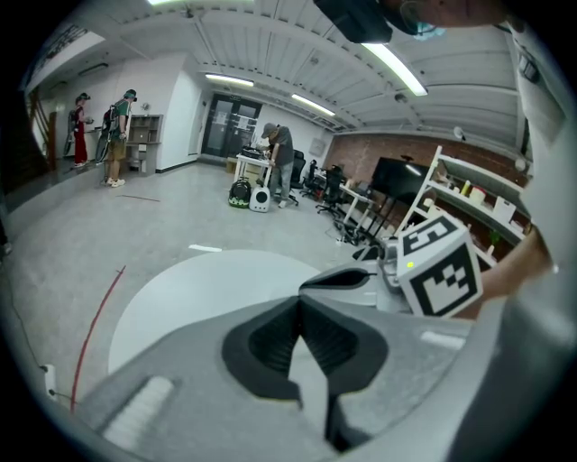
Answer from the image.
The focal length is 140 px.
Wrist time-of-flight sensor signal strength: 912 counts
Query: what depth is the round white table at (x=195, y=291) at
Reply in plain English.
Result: It's about 0.21 m away.
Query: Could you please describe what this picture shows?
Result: A fisheye view from a gripper with black fingers shows a large indoor workspace with a round white surface in front, a cube with black-and-white markers on the right, and several people standing in the background.
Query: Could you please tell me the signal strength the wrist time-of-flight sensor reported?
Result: The sensor reported a signal strength of 912 counts.
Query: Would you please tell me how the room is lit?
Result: Brightly, by long ceiling lights.
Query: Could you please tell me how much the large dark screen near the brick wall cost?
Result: I'm afraid the photo can't tell me what the screen cost.
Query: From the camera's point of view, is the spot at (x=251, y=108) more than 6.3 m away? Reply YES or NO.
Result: NO
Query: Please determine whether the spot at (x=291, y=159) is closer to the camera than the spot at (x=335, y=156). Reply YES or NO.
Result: YES
